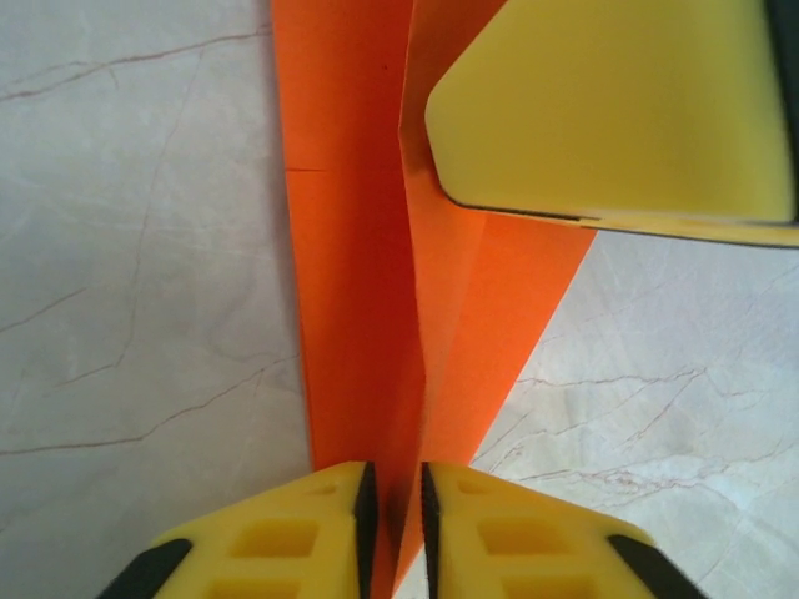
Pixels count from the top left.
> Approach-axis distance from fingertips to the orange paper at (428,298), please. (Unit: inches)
Roughly 0.8 in.
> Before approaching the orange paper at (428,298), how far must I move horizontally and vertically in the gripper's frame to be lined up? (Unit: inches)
0.3 in right; 1.2 in up.
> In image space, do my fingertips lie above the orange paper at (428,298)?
No.
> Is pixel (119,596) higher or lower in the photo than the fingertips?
Lower.
